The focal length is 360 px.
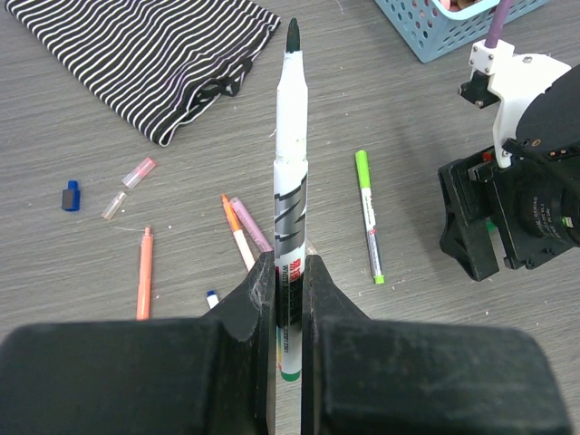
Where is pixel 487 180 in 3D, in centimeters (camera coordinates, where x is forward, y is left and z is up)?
(25.5, -14.2, 2.8)

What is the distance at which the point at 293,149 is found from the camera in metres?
0.10

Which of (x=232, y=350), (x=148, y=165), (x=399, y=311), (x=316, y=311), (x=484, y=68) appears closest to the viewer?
(x=232, y=350)

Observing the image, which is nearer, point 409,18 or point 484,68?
point 484,68

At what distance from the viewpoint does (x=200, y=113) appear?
0.41m

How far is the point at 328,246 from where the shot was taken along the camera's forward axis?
1.207ft

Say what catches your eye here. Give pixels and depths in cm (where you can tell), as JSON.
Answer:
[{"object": "pink cap", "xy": [139, 172], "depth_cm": 38.3}, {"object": "clear cap", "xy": [113, 206]}, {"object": "dark blue cap", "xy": [72, 195], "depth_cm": 37.4}, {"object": "white marker pen", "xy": [290, 172], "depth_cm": 9.8}]

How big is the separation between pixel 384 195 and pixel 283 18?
259 mm

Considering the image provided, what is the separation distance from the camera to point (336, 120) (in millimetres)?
406

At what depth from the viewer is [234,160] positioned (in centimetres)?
39.4

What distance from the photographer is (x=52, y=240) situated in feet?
1.22

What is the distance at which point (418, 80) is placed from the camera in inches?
16.47

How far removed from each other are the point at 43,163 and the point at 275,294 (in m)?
0.40

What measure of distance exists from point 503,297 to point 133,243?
0.38 meters

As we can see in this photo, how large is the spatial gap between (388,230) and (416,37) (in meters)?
0.23

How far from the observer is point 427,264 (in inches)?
14.27

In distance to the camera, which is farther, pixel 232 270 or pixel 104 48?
pixel 104 48

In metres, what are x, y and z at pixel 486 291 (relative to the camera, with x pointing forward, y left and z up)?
(0.355, -0.197, -0.072)
